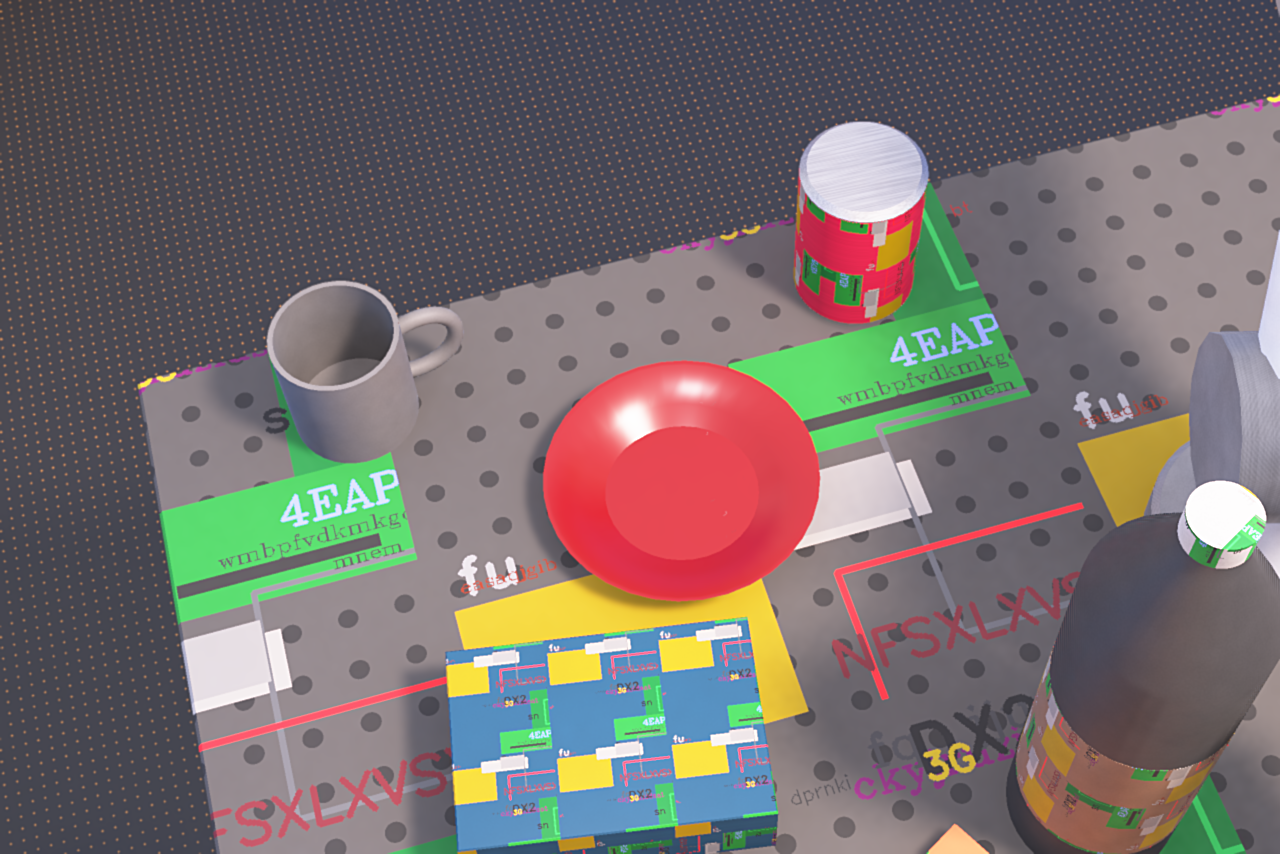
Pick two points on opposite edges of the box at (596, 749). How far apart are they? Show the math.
Physical size ~ 16.1 cm
Edge pixels: (452, 767), (764, 730)
Size in the image = sqrt((764 - 452)**2 + (767 - 730)**2) = 314 px
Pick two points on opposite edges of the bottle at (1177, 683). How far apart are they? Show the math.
Physical size ~ 8.4 cm
Edge pixels: (1056, 640), (1248, 709)
Size in the image = sqrt((1248 - 1056)**2 + (709 - 640)**2) = 204 px
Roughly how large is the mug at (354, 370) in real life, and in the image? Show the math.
Physical size ~ 10.4 cm
Edge pixels: (330, 459), (377, 291)
Size in the image = sqrt((377 - 330)**2 + (459 - 291)**2) = 174 px
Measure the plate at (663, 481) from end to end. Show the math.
Physical size ~ 15.8 cm
Edge pixels: (543, 481), (819, 481)
Size in the image = 819 - 543 = 276 px
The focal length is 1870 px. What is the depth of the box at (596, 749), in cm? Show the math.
Distance = focal length * physical size / size in the image = 1870 * 16.1 / 314 = 95.9 cm
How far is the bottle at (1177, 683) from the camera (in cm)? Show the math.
Distance = focal length * physical size / size in the image = 1870 * 8.4 / 204 = 77.0 cm
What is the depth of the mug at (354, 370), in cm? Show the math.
Distance = focal length * physical size / size in the image = 1870 * 10.4 / 174 = 111.8 cm
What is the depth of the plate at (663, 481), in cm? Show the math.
Distance = focal length * physical size / size in the image = 1870 * 15.8 / 276 = 107.1 cm
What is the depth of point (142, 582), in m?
1.848
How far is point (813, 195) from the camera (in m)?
1.063
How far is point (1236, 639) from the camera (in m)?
0.749
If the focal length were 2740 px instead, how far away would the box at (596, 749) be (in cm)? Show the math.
Distance = focal length * physical size / size in the image = 2740 * 16.1 / 314 = 140.5 cm
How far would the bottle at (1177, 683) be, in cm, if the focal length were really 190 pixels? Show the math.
Distance = focal length * physical size / size in the image = 190 * 8.4 / 204 = 7.8 cm
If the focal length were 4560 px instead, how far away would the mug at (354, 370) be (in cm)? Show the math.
Distance = focal length * physical size / size in the image = 4560 * 10.4 / 174 = 272.6 cm
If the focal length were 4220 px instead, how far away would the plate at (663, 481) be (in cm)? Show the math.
Distance = focal length * physical size / size in the image = 4220 * 15.8 / 276 = 241.6 cm
